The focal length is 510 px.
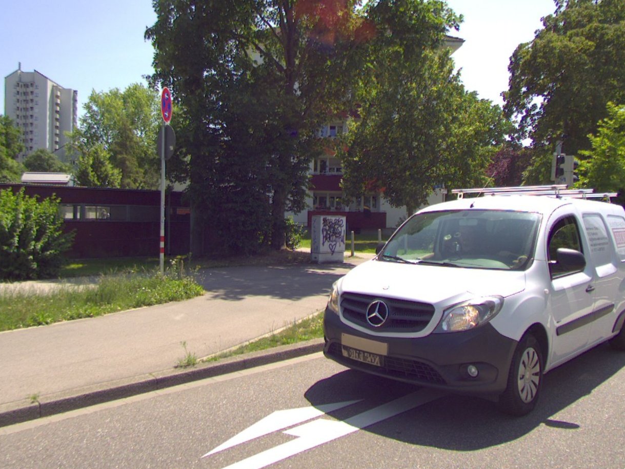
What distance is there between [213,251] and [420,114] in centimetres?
1287

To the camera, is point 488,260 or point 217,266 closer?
point 488,260

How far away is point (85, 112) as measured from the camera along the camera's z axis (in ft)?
200

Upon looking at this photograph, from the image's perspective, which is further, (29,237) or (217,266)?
(217,266)

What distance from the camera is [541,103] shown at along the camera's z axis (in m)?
31.0

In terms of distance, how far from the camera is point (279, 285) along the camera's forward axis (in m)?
10.1

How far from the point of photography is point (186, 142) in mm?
13545

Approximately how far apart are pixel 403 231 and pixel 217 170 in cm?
1011

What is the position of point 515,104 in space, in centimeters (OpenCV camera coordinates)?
(1313, -822, 3470)

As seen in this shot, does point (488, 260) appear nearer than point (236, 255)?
Yes

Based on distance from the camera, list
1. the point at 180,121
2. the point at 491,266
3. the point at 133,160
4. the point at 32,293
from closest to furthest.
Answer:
the point at 491,266
the point at 32,293
the point at 180,121
the point at 133,160

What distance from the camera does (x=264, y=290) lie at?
938 cm

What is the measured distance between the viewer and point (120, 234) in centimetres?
1626

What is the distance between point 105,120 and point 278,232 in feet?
172

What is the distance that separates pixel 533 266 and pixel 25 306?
6.01 meters

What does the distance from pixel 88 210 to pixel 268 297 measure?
9.43m

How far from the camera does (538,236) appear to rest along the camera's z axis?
187 inches

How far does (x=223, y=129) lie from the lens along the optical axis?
593 inches

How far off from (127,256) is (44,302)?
9834mm

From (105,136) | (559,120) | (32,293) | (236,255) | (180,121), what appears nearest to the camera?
(32,293)

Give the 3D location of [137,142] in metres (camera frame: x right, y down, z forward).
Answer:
(-18.74, -9.43, 52.49)

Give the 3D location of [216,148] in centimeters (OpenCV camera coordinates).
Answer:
(-296, -255, 1539)

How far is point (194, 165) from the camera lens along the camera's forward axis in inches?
555
